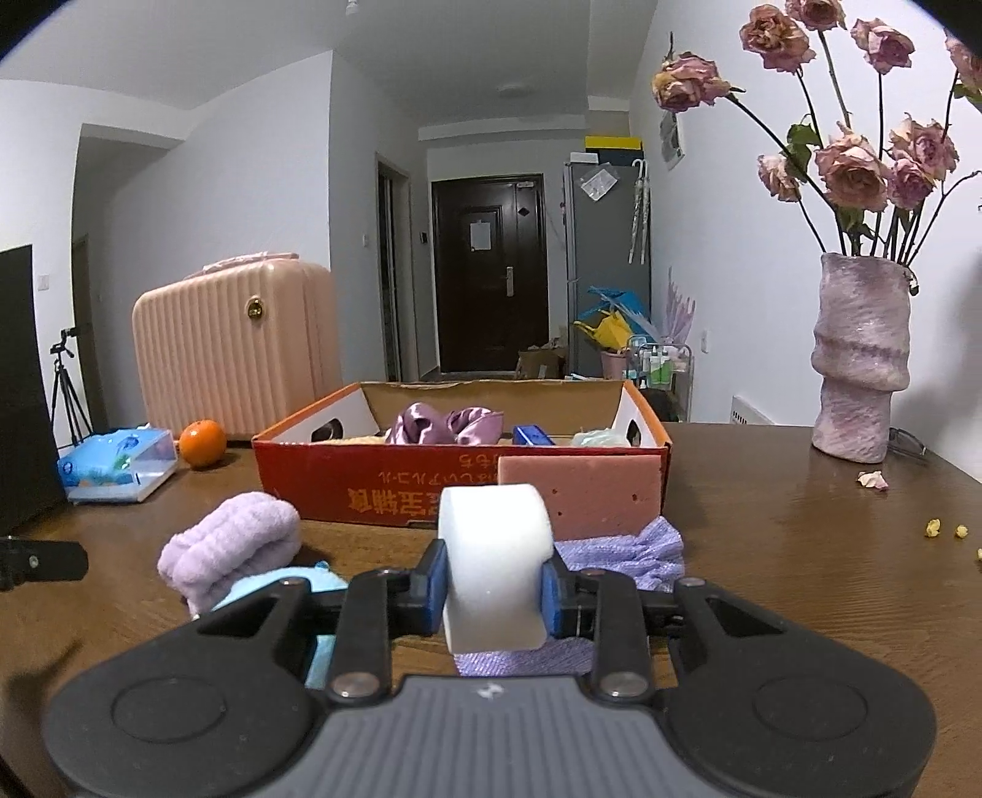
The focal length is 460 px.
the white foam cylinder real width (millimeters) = 25
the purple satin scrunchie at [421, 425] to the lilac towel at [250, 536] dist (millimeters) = 141
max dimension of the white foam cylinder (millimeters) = 49
